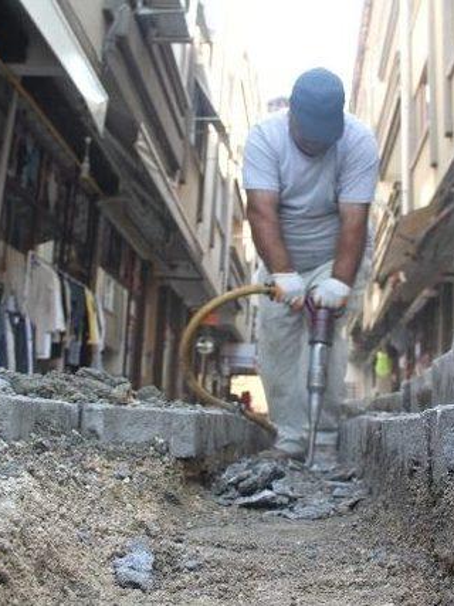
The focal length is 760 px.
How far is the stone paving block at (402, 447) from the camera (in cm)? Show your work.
Opposite edges: (405, 414), (405, 475)
Actual span ≈ 19.5 cm
Span in pixels = 475 - 414 = 61 px
Distance from the camera = focal length × actual span / span in pixels = 760 × 19.5 / 61 = 243.0 cm
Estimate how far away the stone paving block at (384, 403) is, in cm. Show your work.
Opposite edges: (369, 405), (403, 405)
Actual span ≈ 27.8 cm
Span in pixels = 403 - 369 = 34 px
Distance from the camera = focal length × actual span / span in pixels = 760 × 27.8 / 34 = 621.4 cm
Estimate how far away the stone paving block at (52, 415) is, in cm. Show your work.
Opposite edges: (32, 415), (80, 416)
Actual span ≈ 15.8 cm
Span in pixels = √((80 - 32)² + (416 - 415)²) = 48 px
Distance from the camera = focal length × actual span / span in pixels = 760 × 15.8 / 48 = 250.2 cm
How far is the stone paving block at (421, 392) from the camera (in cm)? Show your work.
Opposite edges: (421, 369), (422, 411)
Actual span ≈ 22.9 cm
Span in pixels = √((422 - 421)² + (411 - 369)²) = 42 px
Distance from the camera = focal length × actual span / span in pixels = 760 × 22.9 / 42 = 414.4 cm
